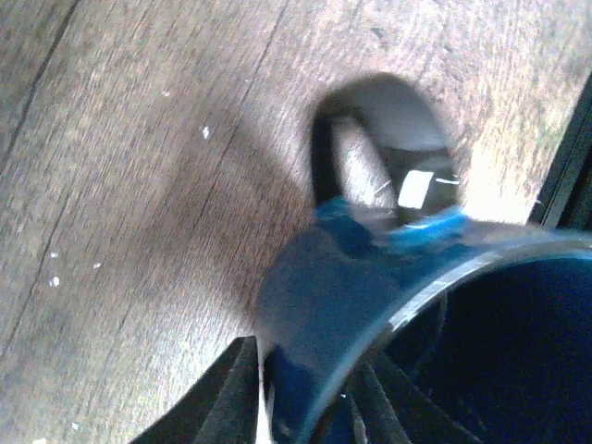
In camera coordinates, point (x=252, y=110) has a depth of 12.9 centimetres.
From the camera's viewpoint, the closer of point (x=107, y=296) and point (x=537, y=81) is point (x=107, y=296).
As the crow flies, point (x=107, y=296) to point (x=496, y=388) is 12.8 centimetres.
